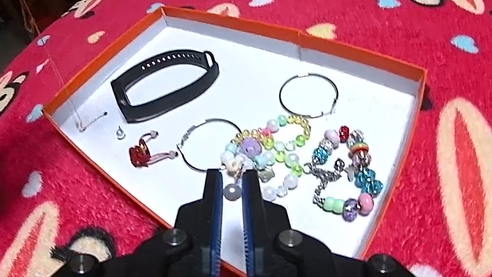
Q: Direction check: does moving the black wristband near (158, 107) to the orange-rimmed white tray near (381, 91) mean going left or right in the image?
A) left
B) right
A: B) right
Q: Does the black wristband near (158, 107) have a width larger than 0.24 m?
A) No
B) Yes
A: A) No
